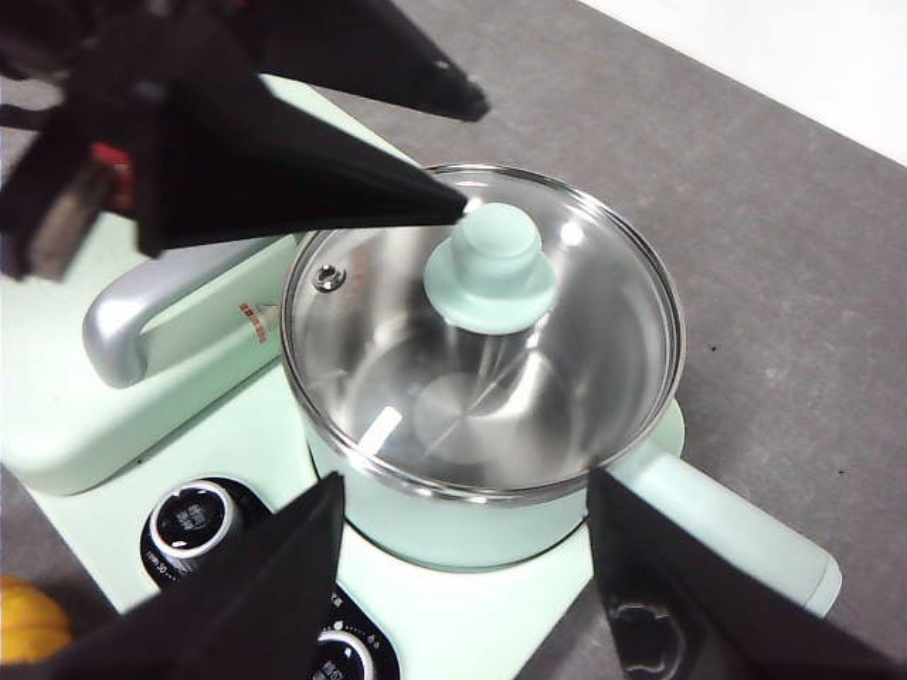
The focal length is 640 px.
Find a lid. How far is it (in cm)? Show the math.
Pixel: (483, 333)
Endpoints: (319, 429), (652, 249)
Size in the image = √((652 − 319)² + (429 − 249)²) = 379 px
Physical size ≈ 15.4 cm
Depth = focal length × physical size ÷ size in the image = 640 × 15.4 ÷ 379 = 26.0 cm
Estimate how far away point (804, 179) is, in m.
0.537
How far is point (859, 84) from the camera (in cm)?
54.8
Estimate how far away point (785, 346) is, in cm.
43.5
